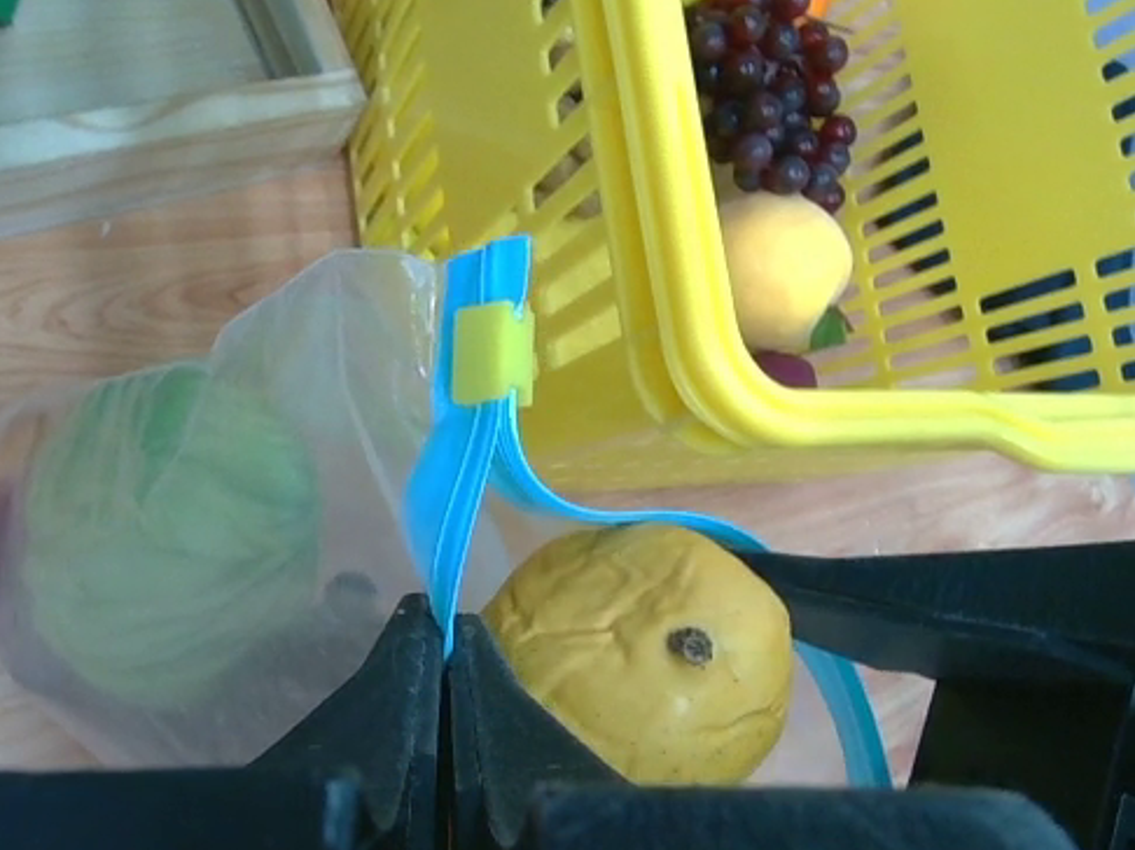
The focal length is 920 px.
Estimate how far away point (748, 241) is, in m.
0.43
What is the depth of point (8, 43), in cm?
36.5
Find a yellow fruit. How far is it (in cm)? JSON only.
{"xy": [638, 631], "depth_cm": 14.1}
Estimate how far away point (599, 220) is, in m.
0.21
